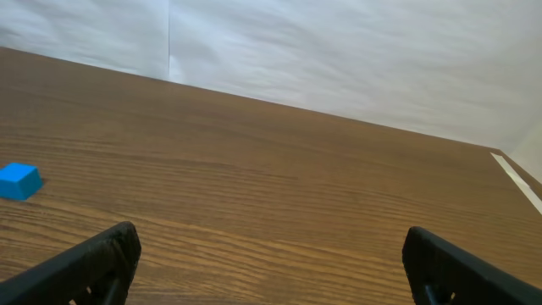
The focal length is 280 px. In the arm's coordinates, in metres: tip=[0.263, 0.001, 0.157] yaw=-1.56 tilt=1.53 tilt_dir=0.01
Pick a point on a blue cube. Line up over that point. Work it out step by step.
Blue cube: at (18, 181)
Spot straight below the gripper: below the picture
Offset right in the picture ≈ -0.235 m
Offset up in the picture ≈ 0.148 m
Picture right, in the arm's axes = (cos(yaw), sin(yaw)) = (cos(-1.56), sin(-1.56)) = (0.011, -1.000)
Picture up, in the arm's axes = (-sin(yaw), cos(yaw)) = (1.000, 0.011)
Move = offset right × picture right + offset up × picture up = -0.235 × (0.011, -1.000) + 0.148 × (1.000, 0.011) = (0.145, 0.237) m
Goal = tip + move = (0.263, 0.001) + (0.145, 0.237) = (0.408, 0.238) m
Distance to move = √(0.145² + 0.237²) = 0.278 m
Lined up before the move (within 0.02 m)? 0.278 ≥ 0.02, so no
